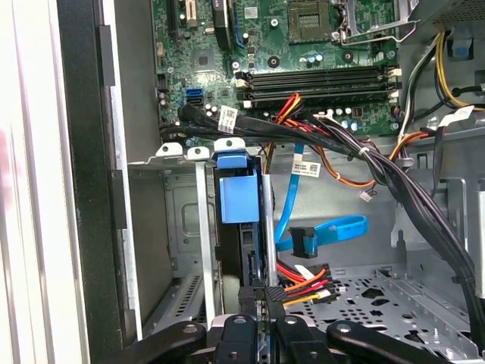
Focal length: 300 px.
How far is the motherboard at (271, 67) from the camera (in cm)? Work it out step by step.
True span ~ 23.7 cm
Endpoints: (157, 67), (396, 67)
Apparent span = 396 - 157 = 239 px
Distance = focal length * true span / apparent span = 300 * 23.7 / 239 = 29.7 cm
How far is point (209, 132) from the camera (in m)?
0.248
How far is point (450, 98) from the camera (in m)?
0.274
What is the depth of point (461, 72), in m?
0.309
